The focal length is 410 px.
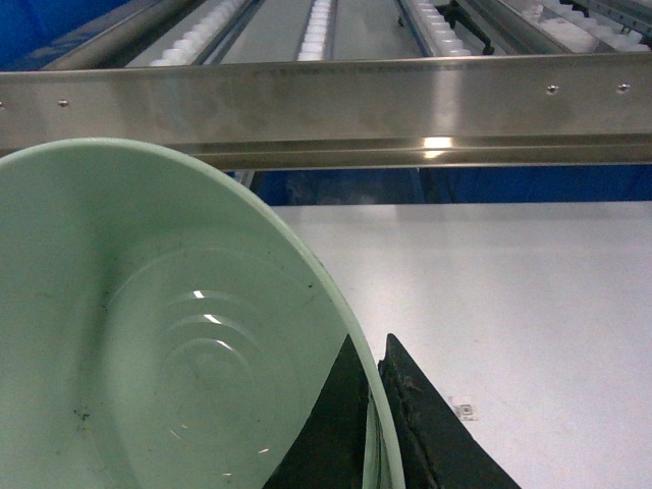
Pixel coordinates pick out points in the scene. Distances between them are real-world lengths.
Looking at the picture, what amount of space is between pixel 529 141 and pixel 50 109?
0.425 meters

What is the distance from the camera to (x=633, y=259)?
42.4cm

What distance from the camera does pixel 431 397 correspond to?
7.5cm

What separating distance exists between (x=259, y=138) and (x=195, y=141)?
5.9 cm

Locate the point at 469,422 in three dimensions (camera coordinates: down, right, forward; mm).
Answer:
(136, 106, 323)

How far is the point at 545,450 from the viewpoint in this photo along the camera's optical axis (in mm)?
307

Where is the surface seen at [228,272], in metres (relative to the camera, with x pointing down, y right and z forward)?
(0.005, -0.028, 0.107)

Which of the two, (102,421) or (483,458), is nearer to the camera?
(483,458)

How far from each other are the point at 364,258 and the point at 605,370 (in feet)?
0.782

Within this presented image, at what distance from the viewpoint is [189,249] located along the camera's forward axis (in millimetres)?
108

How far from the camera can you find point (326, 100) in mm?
342

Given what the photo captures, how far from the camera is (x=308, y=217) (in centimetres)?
47.3

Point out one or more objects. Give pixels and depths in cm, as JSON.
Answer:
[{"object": "green bowl", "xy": [154, 337], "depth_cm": 11.7}]

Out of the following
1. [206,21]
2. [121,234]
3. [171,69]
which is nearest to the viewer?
[121,234]

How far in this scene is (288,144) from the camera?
375mm

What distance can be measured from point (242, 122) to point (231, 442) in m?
0.301

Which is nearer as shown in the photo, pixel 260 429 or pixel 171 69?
pixel 260 429

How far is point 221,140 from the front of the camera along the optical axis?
367mm
